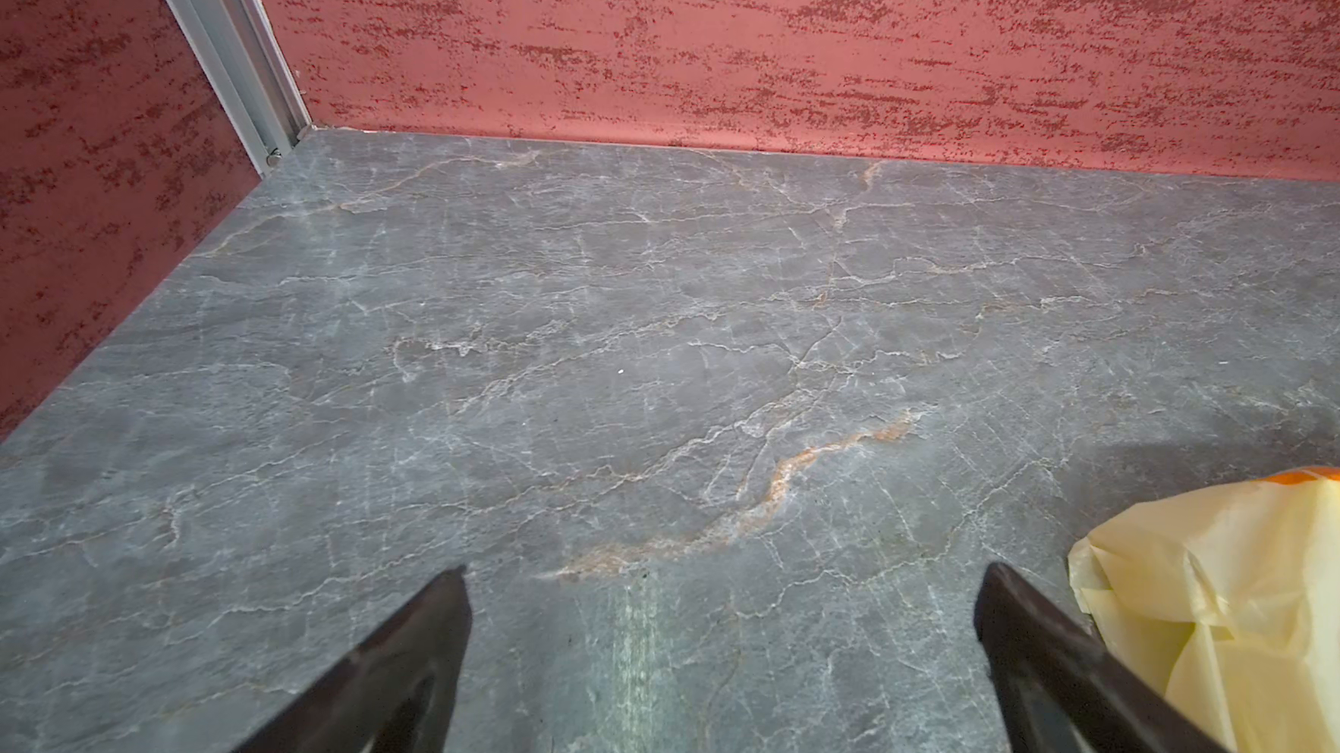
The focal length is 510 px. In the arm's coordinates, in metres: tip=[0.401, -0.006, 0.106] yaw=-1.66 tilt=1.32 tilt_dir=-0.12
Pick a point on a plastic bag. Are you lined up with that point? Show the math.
Plastic bag: pixel (1272, 595)
Where the gripper would land if lowered vertically: (691, 724)
Error right in the picture ≈ 0.163 m
Error up in the picture ≈ 0.020 m
Picture right, in the arm's axes = (cos(yaw), sin(yaw)) = (cos(-1.66), sin(-1.66)) = (-0.089, -0.996)
Picture up, in the arm's axes = (-sin(yaw), cos(yaw)) = (0.996, -0.089)
Move = error right · picture right + error up · picture up = 0.163 · (-0.089, -0.996) + 0.020 · (0.996, -0.089) = (0.005, -0.164) m
Target = tip + move = (0.401, -0.006) + (0.005, -0.164) = (0.406, -0.170) m
Distance to move = √(0.005² + (-0.164)²) = 0.164 m
Lined up (within 0.02 m)? 0.164 ≥ 0.02, so no
